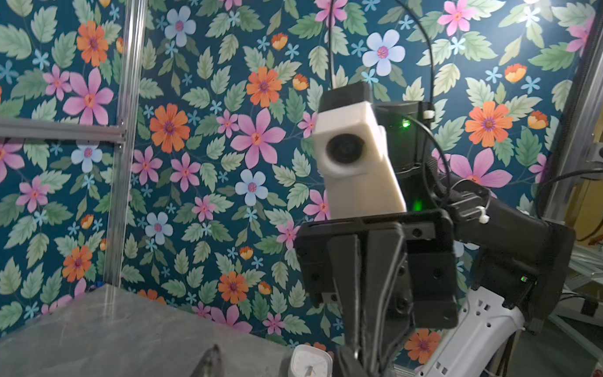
Q1. I want to know how far the spot at (62, 349) is from the camera. I need it in mm.
A1. 538 mm

Q2. Is the gap between the camera and the spot at (238, 63) smaller than 900 mm? Reply YES or NO.
A2. YES

Q3. Measured from the camera, is the spot at (372, 294) farther than the spot at (19, 24)? Reply YES or NO.
A3. NO

Q4. Which sits further from the lens, the spot at (141, 238) or the spot at (416, 109)?
A4. The spot at (141, 238)

Q5. Tell me the distance from the viewpoint to the spot at (175, 169). I need it in mm.
A5. 776 mm

